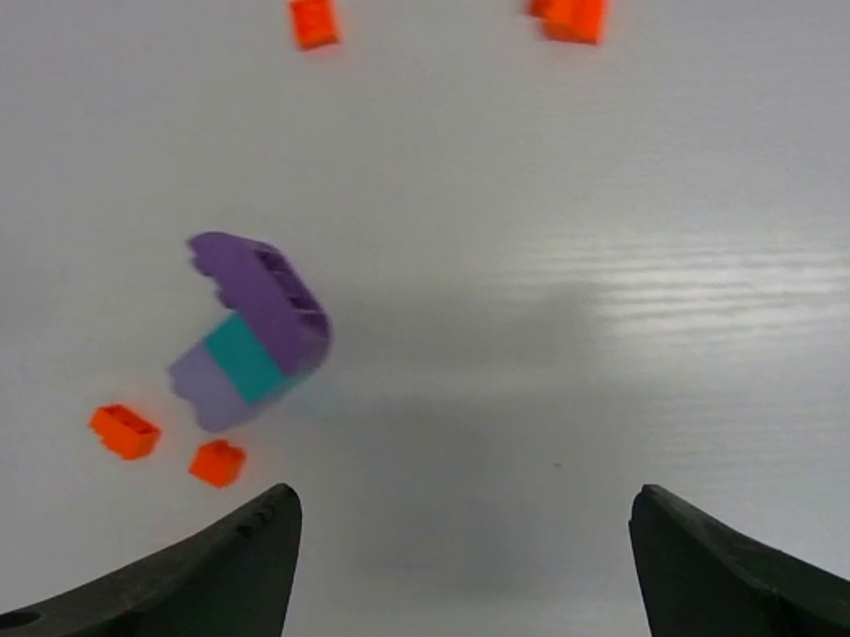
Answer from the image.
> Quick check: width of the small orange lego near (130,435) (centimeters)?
The small orange lego near (130,435): about 1.7 cm.
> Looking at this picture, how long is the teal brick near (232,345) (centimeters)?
Somewhere around 3.2 cm.
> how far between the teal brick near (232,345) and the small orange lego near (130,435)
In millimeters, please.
Best guess: 72 mm.
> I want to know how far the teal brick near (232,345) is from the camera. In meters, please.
Its depth is about 0.245 m.
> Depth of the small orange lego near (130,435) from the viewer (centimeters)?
That's 27.4 cm.
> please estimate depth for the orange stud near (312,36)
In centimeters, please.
Maybe 24.9 cm.
